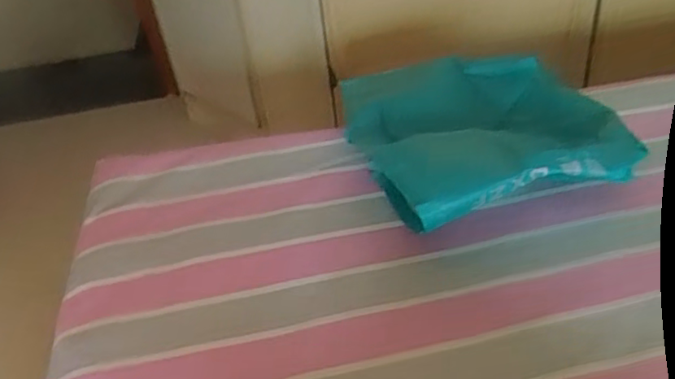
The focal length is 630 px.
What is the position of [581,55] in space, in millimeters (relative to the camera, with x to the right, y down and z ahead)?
(620, -339, 1608)

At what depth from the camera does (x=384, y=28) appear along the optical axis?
159.5 cm

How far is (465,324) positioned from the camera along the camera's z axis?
638 millimetres

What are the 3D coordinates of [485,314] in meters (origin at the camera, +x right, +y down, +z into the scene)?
(0.151, 0.127, 0.646)

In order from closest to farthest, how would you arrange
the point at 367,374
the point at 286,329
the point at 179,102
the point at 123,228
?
the point at 367,374 < the point at 286,329 < the point at 123,228 < the point at 179,102

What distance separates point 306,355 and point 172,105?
1.58 meters

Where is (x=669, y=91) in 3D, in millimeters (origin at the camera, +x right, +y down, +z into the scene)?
(466, -138, 889)

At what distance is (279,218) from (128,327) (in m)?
0.23

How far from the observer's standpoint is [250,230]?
0.79m

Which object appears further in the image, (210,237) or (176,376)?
(210,237)

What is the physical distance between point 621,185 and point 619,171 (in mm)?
71

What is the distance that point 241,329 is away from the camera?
2.186 feet

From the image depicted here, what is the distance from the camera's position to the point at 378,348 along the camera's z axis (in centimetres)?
64.1

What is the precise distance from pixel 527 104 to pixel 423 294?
0.34 metres

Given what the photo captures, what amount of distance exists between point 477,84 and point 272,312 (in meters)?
0.45

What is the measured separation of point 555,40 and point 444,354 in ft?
3.89

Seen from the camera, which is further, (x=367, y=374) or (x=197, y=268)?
(x=197, y=268)

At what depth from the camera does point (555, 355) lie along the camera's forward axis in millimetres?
599

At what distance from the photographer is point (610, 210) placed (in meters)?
0.76

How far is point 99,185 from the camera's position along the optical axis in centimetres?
91.6

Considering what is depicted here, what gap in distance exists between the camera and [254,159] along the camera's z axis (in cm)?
90.0

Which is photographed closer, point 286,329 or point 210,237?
point 286,329

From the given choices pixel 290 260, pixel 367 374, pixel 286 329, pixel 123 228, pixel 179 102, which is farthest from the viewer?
pixel 179 102
